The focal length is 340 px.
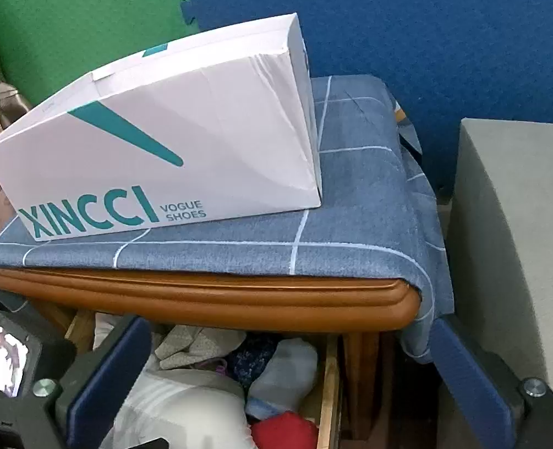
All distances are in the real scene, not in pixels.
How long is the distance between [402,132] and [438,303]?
29.6cm

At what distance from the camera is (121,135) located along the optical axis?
208 millimetres

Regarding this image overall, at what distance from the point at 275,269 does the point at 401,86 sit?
433 millimetres

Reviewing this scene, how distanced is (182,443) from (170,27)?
0.62 meters

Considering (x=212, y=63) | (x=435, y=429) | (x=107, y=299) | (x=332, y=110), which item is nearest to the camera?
(x=212, y=63)

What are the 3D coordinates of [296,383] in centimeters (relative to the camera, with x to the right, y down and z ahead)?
(2.0, 16.7, 32.6)

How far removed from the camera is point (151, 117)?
0.20 meters

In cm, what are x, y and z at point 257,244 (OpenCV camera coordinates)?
(-1.2, 1.3, 21.2)

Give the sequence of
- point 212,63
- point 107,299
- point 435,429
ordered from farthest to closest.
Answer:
point 435,429 > point 107,299 > point 212,63

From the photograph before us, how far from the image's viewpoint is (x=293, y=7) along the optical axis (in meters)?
0.45

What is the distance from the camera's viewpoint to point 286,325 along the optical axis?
20.1cm

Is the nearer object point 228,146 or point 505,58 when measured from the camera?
point 228,146

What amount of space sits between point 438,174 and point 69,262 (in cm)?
59.1

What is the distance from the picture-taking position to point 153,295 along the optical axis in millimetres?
221

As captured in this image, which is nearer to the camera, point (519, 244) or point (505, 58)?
point (519, 244)

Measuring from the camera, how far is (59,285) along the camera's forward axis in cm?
25.0

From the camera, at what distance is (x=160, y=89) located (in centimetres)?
18.7

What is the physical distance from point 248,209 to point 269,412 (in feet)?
0.69

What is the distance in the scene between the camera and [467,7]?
0.36m

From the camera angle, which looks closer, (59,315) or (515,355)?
(515,355)

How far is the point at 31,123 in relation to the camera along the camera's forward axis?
0.29 metres

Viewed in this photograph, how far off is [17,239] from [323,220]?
0.33 m

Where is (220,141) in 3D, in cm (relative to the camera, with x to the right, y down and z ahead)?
(-3.6, -5.3, 21.0)
